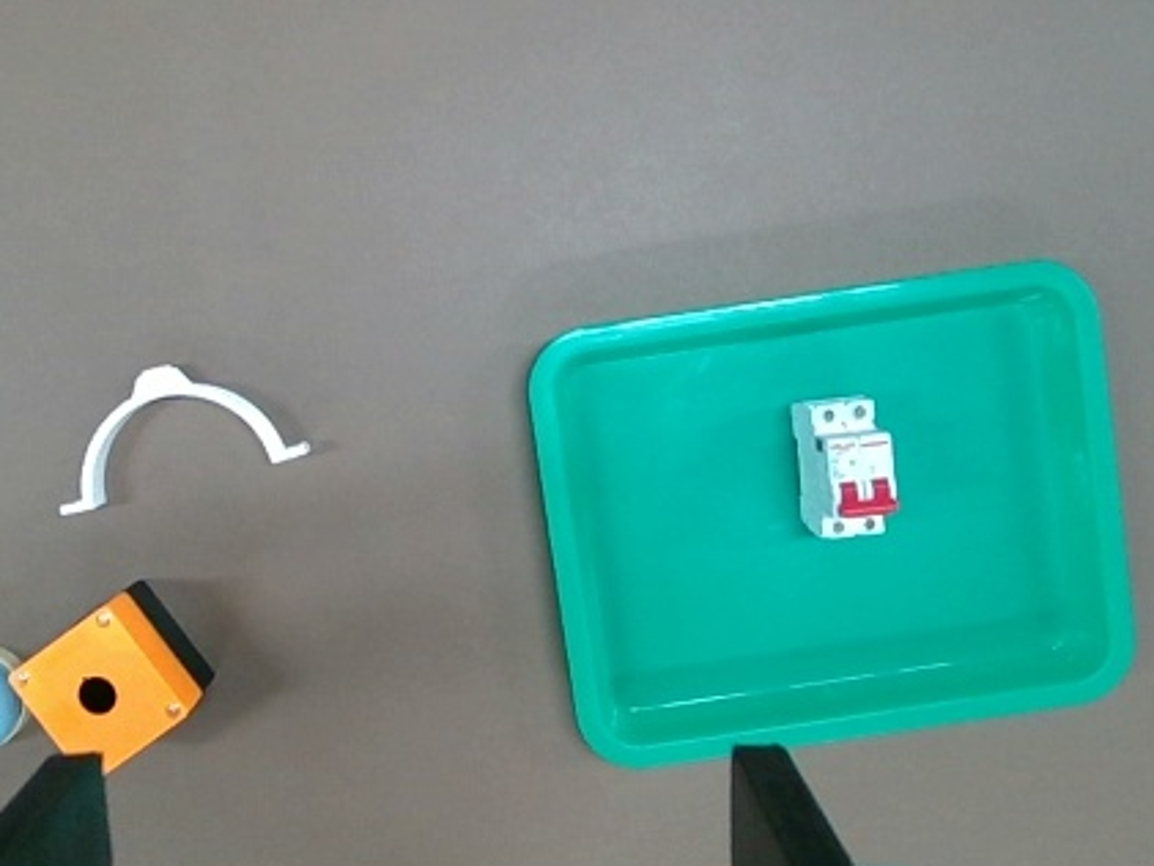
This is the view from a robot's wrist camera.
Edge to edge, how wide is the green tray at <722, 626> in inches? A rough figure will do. 13
